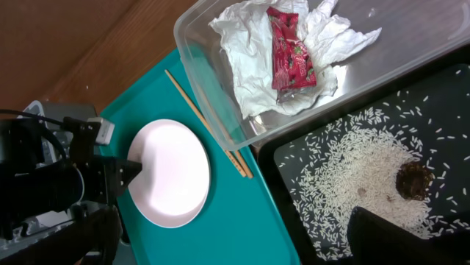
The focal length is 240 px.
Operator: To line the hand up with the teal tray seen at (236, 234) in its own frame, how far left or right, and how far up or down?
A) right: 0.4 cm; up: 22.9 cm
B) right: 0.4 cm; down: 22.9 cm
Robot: B
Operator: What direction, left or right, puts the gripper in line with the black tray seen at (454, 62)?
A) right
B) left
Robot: A
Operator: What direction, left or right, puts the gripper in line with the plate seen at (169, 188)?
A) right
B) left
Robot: B
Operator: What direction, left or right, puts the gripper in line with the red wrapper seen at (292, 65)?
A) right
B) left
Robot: A
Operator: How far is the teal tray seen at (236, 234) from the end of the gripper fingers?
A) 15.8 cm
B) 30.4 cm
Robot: B
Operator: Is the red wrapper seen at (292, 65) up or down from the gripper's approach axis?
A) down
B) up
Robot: B
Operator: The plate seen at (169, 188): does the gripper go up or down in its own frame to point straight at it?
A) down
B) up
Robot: A
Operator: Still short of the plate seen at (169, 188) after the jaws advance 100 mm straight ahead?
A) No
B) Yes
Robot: B
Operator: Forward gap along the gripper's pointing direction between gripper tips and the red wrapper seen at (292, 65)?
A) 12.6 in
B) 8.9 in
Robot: B
